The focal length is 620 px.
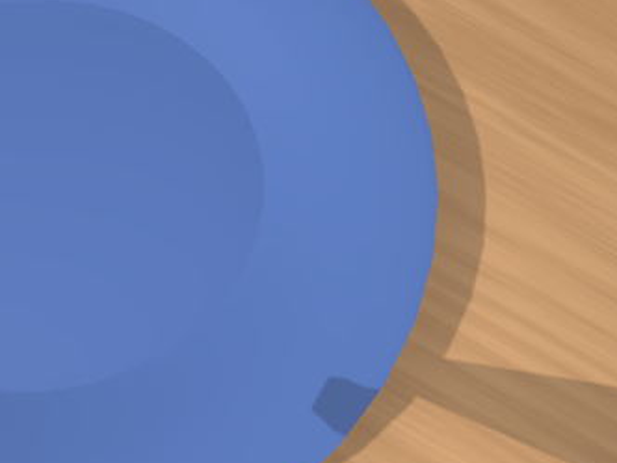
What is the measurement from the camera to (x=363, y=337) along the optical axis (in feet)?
0.493

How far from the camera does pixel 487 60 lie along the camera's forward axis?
0.715 ft

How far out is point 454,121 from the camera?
0.674 feet

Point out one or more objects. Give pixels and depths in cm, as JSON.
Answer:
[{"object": "plate", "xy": [30, 216], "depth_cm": 16.2}]

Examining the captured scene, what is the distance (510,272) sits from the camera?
187 mm

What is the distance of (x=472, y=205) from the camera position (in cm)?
19.4

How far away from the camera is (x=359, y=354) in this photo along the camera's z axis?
0.148m
